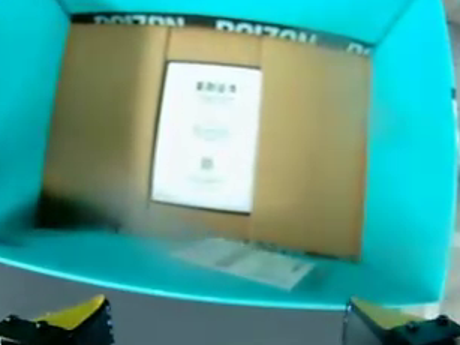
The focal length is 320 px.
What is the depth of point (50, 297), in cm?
34.6
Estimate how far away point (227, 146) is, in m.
0.343
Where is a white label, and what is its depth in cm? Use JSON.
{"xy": [207, 134], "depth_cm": 34.3}
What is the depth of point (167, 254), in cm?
27.4
